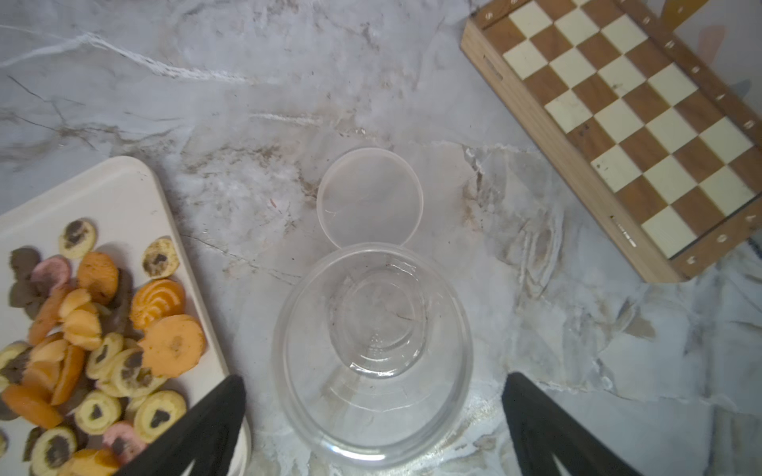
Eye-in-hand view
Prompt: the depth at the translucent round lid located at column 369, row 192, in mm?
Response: It's about 217 mm away.

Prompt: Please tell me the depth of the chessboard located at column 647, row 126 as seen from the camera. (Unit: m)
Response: I'd estimate 0.19 m.

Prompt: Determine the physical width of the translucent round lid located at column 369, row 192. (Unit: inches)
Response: Around 3 in across.

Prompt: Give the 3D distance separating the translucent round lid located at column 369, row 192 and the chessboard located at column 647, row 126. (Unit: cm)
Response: roughly 21 cm

